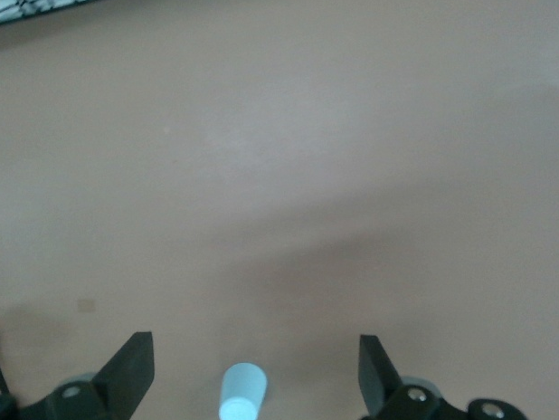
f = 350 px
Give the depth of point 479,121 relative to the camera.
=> roughly 54.3 cm
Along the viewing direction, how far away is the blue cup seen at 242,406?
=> roughly 51.1 cm
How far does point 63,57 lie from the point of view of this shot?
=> roughly 54.8 cm
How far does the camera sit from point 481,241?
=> roughly 56.5 cm
